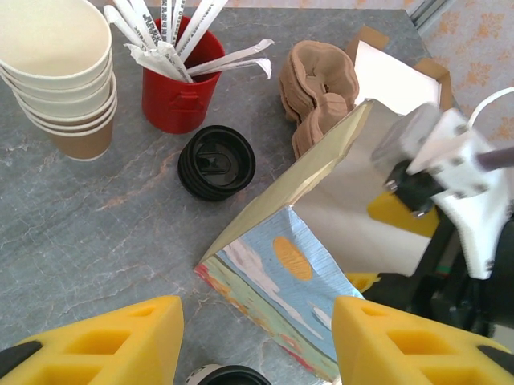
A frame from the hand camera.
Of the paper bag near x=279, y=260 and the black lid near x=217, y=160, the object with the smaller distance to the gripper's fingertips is the paper bag.
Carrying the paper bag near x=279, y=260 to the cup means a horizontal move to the left in the frame.
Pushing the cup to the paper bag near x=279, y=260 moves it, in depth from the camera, closer
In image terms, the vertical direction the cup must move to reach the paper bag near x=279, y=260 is down.
